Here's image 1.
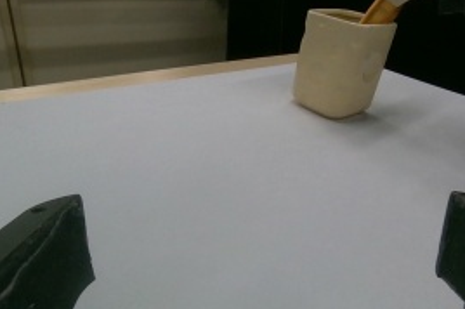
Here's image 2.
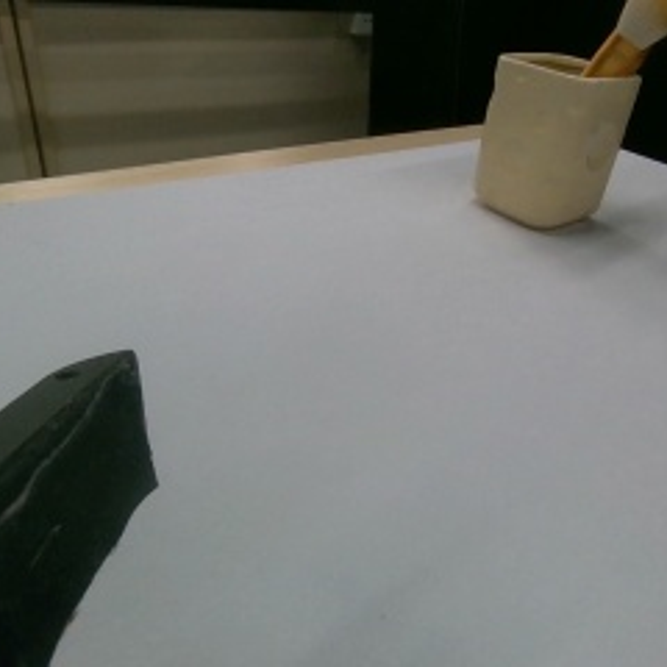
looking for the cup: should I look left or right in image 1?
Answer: Right
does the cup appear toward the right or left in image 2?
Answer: Right
